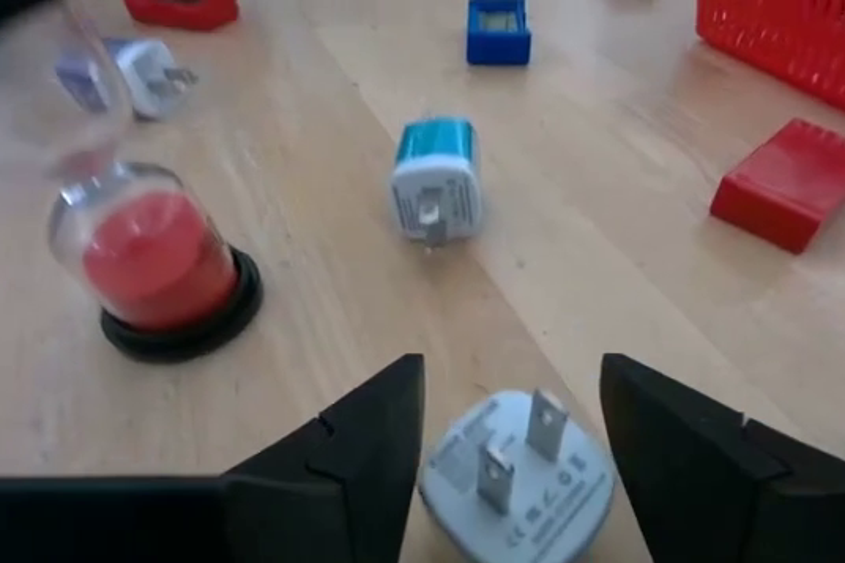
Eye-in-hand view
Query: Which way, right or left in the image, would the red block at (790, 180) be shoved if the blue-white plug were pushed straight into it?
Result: right
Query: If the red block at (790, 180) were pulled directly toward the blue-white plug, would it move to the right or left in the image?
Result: left
